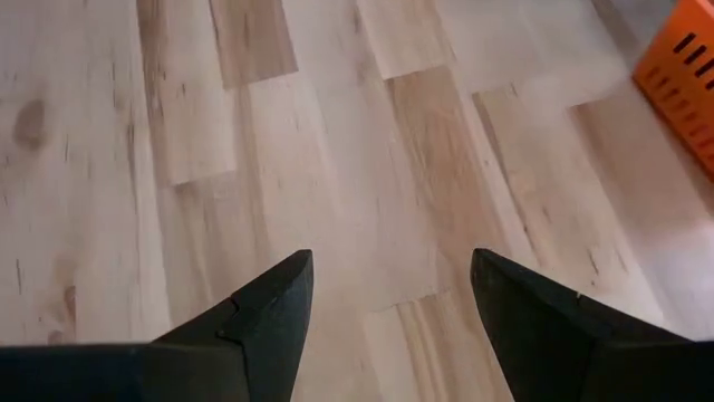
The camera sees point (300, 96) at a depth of 203mm.
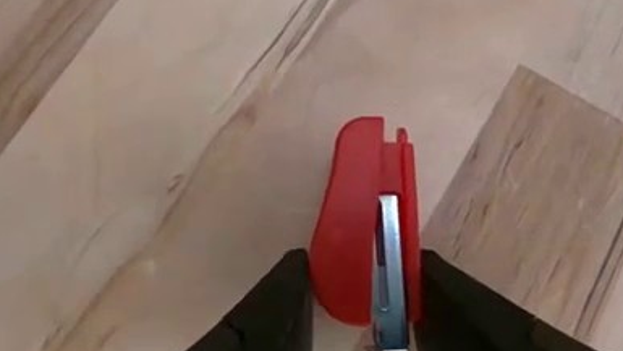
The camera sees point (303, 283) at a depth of 90mm.
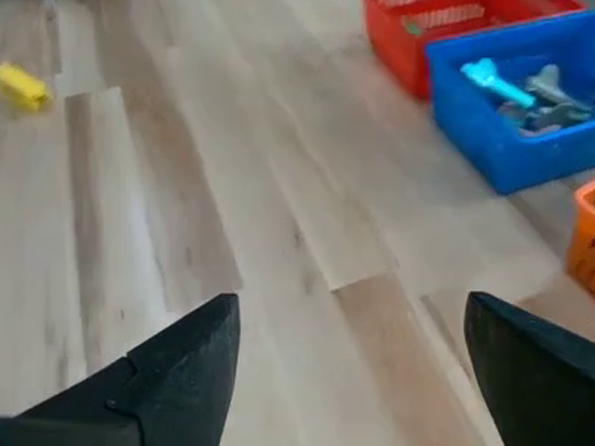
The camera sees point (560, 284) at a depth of 267mm.
